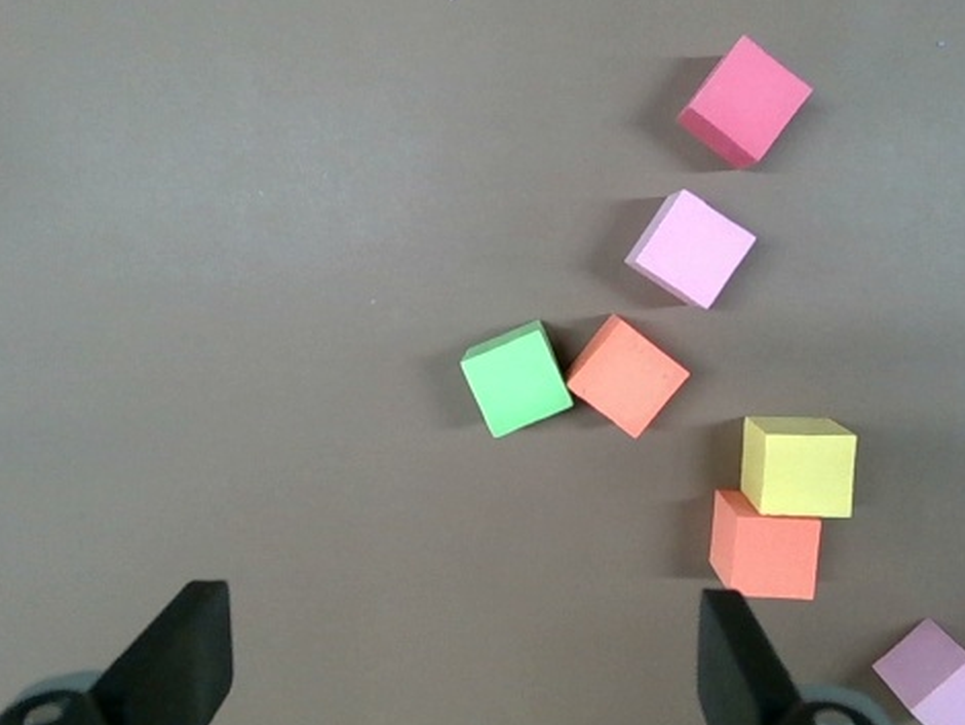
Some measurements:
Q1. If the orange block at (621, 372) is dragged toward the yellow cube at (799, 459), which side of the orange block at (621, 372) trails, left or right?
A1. Left

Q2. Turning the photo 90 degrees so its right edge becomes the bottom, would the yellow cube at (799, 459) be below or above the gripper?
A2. Below

